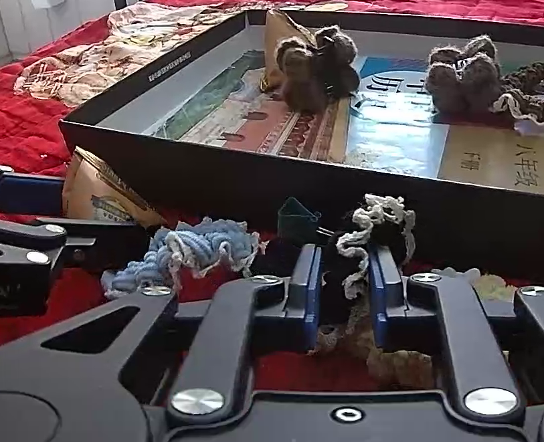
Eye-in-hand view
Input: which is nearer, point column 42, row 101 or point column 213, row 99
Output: point column 213, row 99
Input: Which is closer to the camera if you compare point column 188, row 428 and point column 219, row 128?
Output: point column 188, row 428
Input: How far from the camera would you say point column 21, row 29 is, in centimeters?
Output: 308.9
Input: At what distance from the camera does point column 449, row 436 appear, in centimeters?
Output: 5.3
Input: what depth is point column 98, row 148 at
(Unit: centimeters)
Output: 25.9
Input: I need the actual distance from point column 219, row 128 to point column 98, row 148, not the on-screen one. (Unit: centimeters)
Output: 8.3
